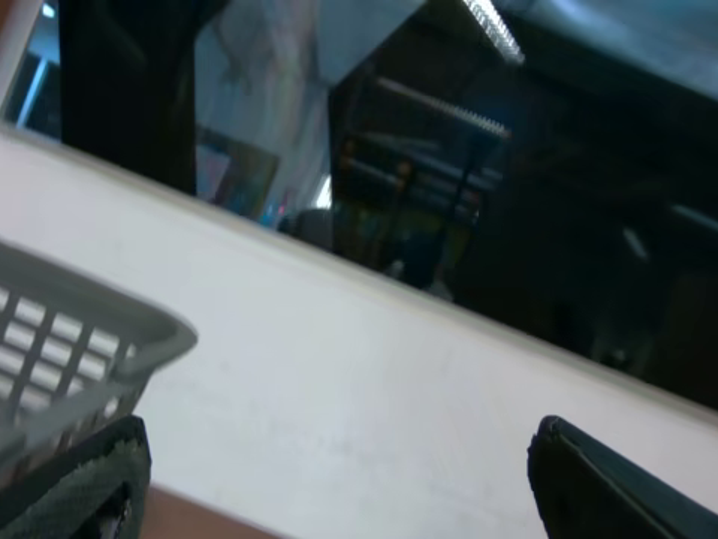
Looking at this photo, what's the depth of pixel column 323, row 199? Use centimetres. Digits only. 71.3
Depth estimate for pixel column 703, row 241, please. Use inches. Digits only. 29.0
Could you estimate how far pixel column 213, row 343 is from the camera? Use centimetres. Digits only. 65.6
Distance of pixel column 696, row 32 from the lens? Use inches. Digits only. 27.5
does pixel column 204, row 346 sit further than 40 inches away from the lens No
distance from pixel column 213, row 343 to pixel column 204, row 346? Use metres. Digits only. 0.013
